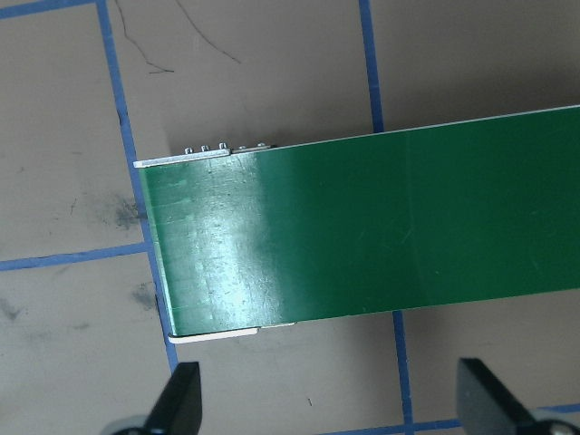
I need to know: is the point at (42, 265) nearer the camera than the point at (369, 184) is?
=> No.
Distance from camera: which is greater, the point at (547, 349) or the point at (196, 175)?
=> The point at (547, 349) is the farther one.
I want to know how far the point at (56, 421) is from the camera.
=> Close to 46.6 cm.
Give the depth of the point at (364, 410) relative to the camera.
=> Somewhere near 45.3 cm.
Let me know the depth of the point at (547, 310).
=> About 42.9 cm from the camera.
